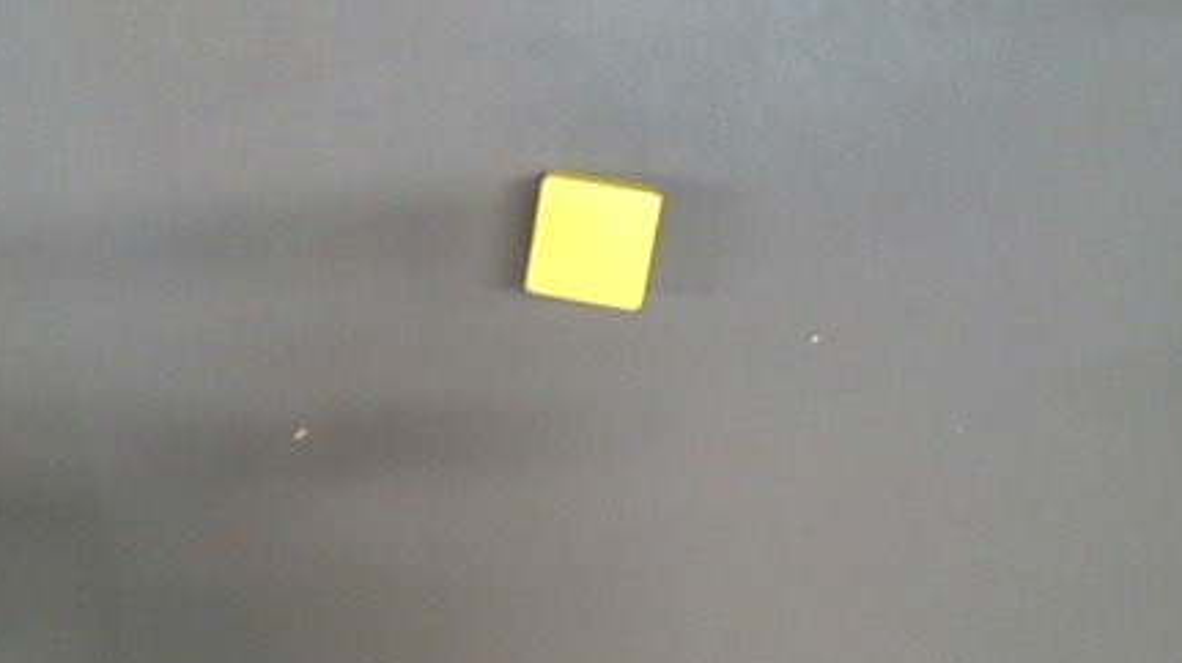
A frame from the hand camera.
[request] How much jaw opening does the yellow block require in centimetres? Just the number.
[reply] 5.3
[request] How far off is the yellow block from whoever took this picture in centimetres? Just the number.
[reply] 44.3
